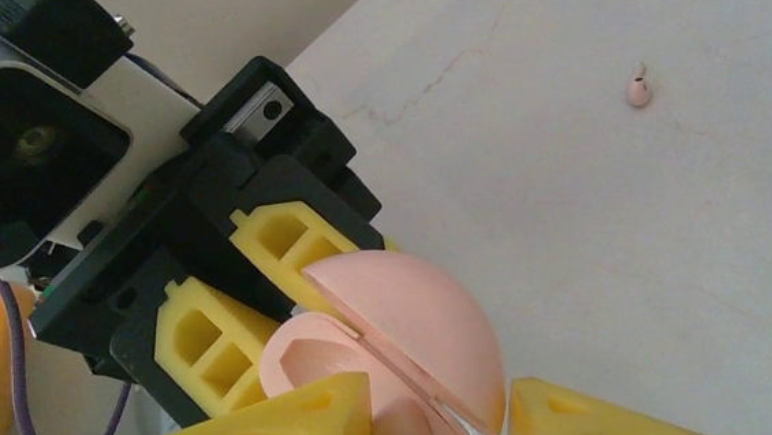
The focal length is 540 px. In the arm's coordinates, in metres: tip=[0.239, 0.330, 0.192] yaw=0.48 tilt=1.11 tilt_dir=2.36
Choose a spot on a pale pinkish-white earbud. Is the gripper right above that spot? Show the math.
Pale pinkish-white earbud: pixel (638, 93)
Going straight down, the gripper lands at: (442, 401)
Gap right in the image ~ 0.029 m
Gap up in the image ~ 0.201 m
Image right, in the arm's axes = (cos(yaw), sin(yaw)) = (cos(0.48), sin(0.48)) = (0.887, 0.462)
Image up, in the arm's axes = (-sin(yaw), cos(yaw)) = (-0.462, 0.887)
Move = gap right * image right + gap up * image up = 0.029 * (0.887, 0.462) + 0.201 * (-0.462, 0.887) = (-0.067, 0.192) m
New position = tip + move = (0.239, 0.330) + (-0.067, 0.192) = (0.172, 0.522) m
Distance to move = sqrt((-0.067)**2 + 0.192**2) = 0.203 m
Lined up (within 0.02 m)? 0.203 >= 0.02, so no
